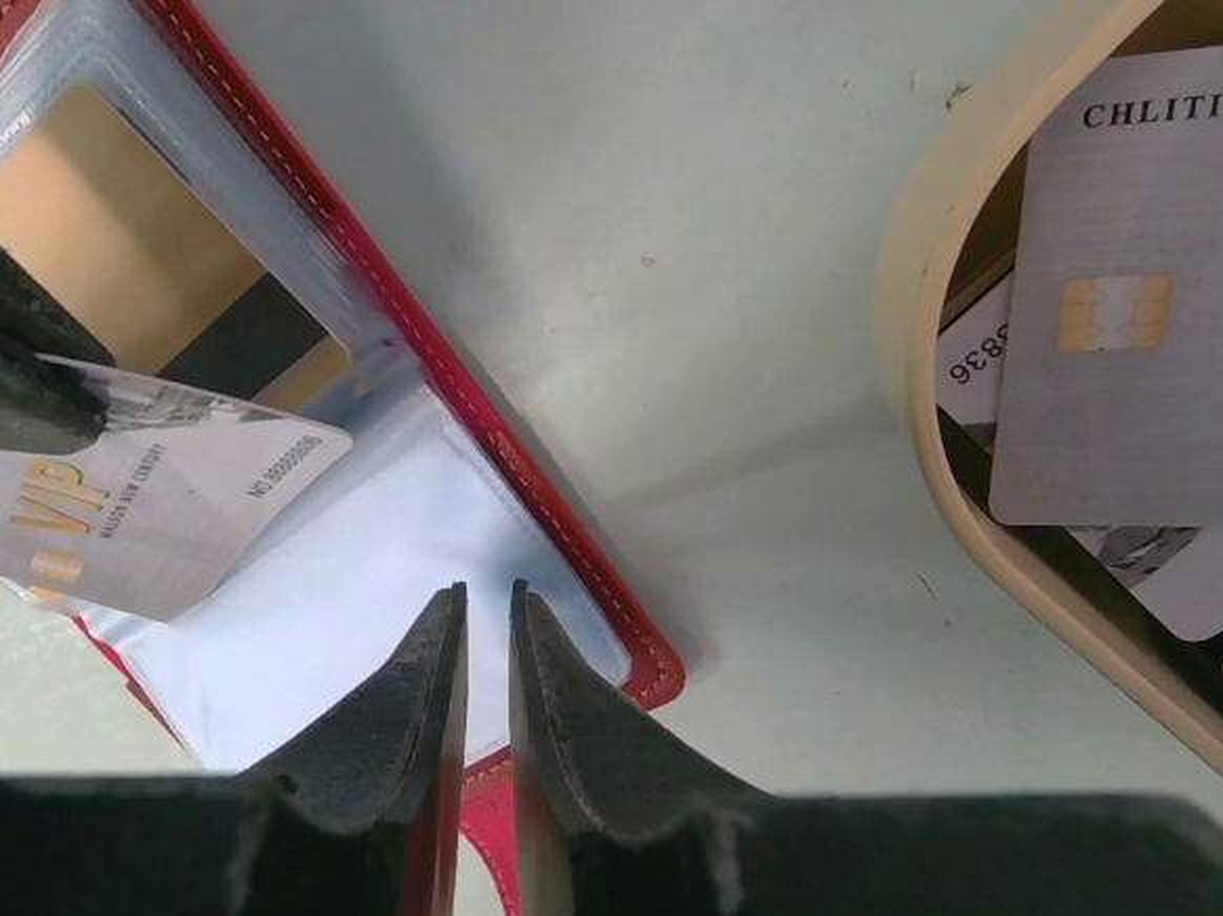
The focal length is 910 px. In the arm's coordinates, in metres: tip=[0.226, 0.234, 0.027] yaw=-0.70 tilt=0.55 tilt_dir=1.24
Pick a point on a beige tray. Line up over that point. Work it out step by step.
Beige tray: pixel (948, 240)
Going straight down, the gripper lands at: (502, 574)
Error right in the picture ~ 0.054 m
Error up in the picture ~ 0.063 m
Picture right, in the arm's axes = (cos(yaw), sin(yaw)) = (cos(-0.70), sin(-0.70)) = (0.765, -0.644)
Picture up, in the arm's axes = (-sin(yaw), cos(yaw)) = (0.644, 0.765)
Move = error right * picture right + error up * picture up = 0.054 * (0.765, -0.644) + 0.063 * (0.644, 0.765) = (0.082, 0.013) m
New position = tip + move = (0.226, 0.234) + (0.082, 0.013) = (0.308, 0.247) m
Length of the move = sqrt(0.082**2 + 0.013**2) = 0.083 m
Lined up already (within 0.02 m)? 0.083 >= 0.02, so no
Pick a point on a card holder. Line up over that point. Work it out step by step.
Card holder: pixel (83, 93)
Going straight down, the gripper lands at: (502, 574)
Error right in the picture ~ -0.054 m
Error up in the picture ~ 0.078 m
Picture right, in the arm's axes = (cos(yaw), sin(yaw)) = (cos(-0.70), sin(-0.70)) = (0.765, -0.644)
Picture up, in the arm's axes = (-sin(yaw), cos(yaw)) = (0.644, 0.765)
Move = error right * picture right + error up * picture up = -0.054 * (0.765, -0.644) + 0.078 * (0.644, 0.765) = (0.009, 0.094) m
New position = tip + move = (0.226, 0.234) + (0.009, 0.094) = (0.235, 0.328) m
Length of the move = sqrt(0.009**2 + 0.094**2) = 0.094 m
Lined up already (within 0.02 m)? 0.094 >= 0.02, so no
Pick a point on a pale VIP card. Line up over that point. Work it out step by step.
Pale VIP card: pixel (118, 524)
Going straight down, the gripper lands at: (502, 574)
Error right in the picture ~ -0.058 m
Error up in the picture ~ 0.014 m
Picture right, in the arm's axes = (cos(yaw), sin(yaw)) = (cos(-0.70), sin(-0.70)) = (0.765, -0.644)
Picture up, in the arm's axes = (-sin(yaw), cos(yaw)) = (0.644, 0.765)
Move = error right * picture right + error up * picture up = -0.058 * (0.765, -0.644) + 0.014 * (0.644, 0.765) = (-0.035, 0.048) m
New position = tip + move = (0.226, 0.234) + (-0.035, 0.048) = (0.191, 0.282) m
Length of the move = sqrt((-0.035)**2 + 0.048**2) = 0.059 m
Lined up already (within 0.02 m)? 0.059 >= 0.02, so no
